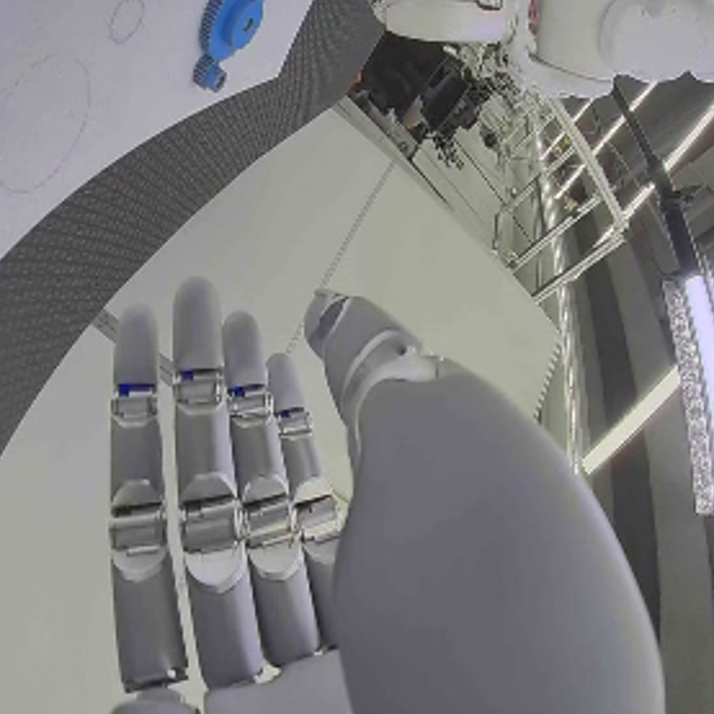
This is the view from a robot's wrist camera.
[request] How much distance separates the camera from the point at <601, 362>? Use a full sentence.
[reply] Along the camera's viewing axis, the point at <601, 362> is 2.59 m out.
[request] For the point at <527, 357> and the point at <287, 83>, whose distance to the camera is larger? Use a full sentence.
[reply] Seen from the camera, of the point at <527, 357> and the point at <287, 83> the further one is the point at <527, 357>.
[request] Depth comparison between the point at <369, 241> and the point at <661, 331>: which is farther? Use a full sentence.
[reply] As for the point at <369, 241> and the point at <661, 331>, the farther away is the point at <661, 331>.
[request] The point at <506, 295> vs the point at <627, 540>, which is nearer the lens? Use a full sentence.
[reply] Weighing the point at <506, 295> against the point at <627, 540> for camera distance, the nearer is the point at <506, 295>.
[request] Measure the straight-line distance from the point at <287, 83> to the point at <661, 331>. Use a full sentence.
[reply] The vector from the point at <287, 83> to the point at <661, 331> has a length of 3.01 m.
